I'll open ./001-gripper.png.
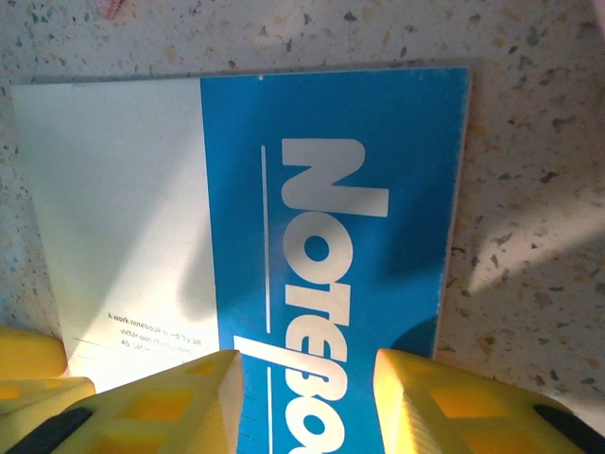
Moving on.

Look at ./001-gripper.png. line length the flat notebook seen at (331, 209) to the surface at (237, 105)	0.034 m
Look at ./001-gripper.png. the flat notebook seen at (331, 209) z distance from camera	0.086 m
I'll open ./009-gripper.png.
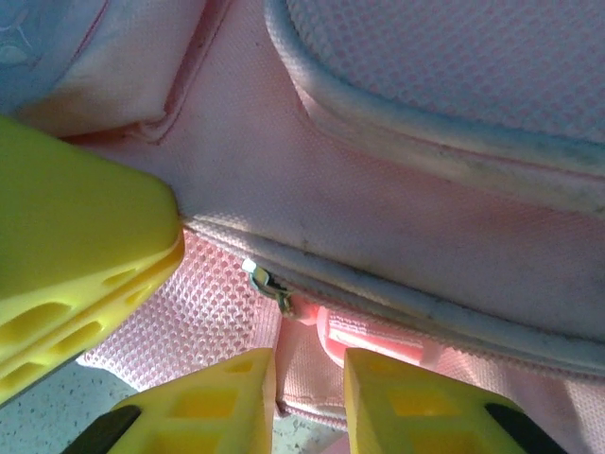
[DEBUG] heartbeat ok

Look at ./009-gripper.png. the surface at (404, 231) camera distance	0.076 m
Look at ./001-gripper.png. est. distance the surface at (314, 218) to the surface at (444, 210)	0.029 m
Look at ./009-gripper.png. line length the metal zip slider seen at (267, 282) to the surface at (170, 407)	0.032 m
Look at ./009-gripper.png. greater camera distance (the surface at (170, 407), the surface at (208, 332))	the surface at (208, 332)
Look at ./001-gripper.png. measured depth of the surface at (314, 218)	0.089 m
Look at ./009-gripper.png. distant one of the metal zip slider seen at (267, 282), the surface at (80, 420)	the surface at (80, 420)
